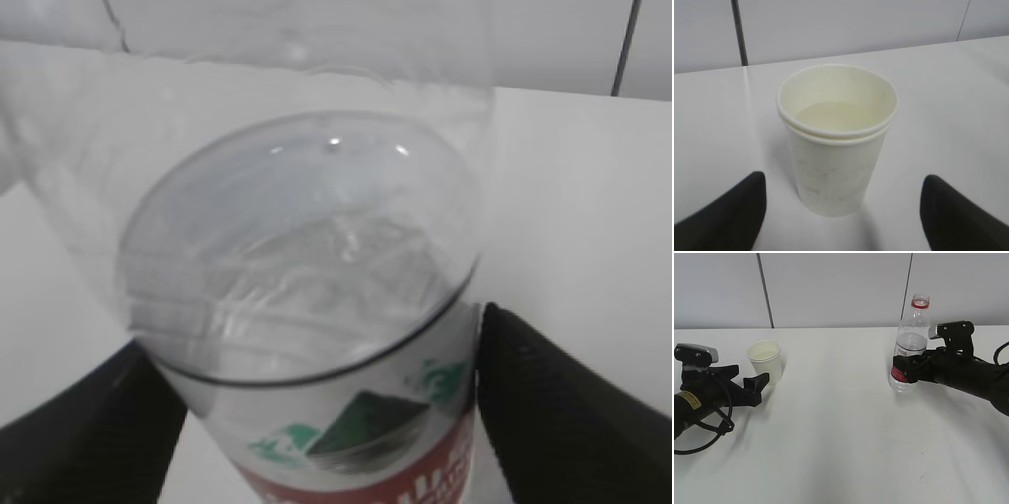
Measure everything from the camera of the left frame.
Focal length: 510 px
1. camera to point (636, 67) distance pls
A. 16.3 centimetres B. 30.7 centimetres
B
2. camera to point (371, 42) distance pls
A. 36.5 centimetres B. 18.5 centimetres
A
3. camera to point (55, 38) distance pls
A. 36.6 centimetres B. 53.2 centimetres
B
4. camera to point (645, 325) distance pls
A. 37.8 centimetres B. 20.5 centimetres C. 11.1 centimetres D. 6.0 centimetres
B
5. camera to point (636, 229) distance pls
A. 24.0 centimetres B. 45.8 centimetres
A
